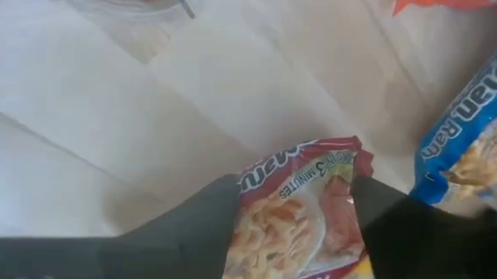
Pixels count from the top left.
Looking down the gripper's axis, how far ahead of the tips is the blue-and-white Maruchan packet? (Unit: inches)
0.9 inches
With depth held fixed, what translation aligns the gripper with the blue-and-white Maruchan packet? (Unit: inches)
3.5 inches right, 0.2 inches up
